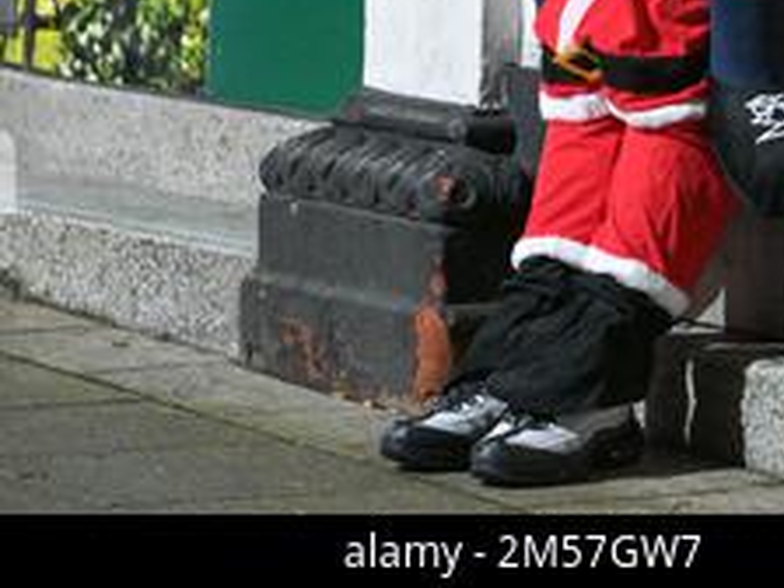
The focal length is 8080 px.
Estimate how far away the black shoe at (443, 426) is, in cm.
1162.1
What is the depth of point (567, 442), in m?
11.500
